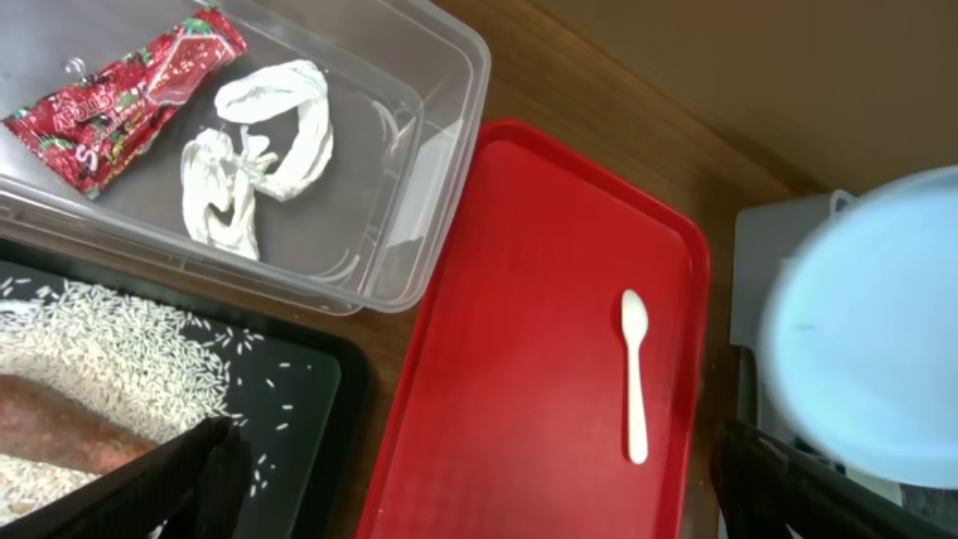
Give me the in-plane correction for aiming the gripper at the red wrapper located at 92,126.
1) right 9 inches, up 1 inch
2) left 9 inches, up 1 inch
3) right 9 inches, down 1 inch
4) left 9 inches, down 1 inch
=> 2
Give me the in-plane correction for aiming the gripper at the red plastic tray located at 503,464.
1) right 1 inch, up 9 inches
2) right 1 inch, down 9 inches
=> 2
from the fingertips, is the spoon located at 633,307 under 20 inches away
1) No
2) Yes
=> 2
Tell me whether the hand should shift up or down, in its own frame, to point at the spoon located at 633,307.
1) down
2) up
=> 1
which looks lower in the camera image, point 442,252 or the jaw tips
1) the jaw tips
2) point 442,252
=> 1
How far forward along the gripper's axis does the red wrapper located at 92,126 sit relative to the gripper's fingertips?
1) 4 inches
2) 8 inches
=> 2
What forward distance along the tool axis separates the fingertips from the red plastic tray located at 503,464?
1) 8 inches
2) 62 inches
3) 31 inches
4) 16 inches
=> 1
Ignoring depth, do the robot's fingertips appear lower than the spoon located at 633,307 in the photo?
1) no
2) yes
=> 2
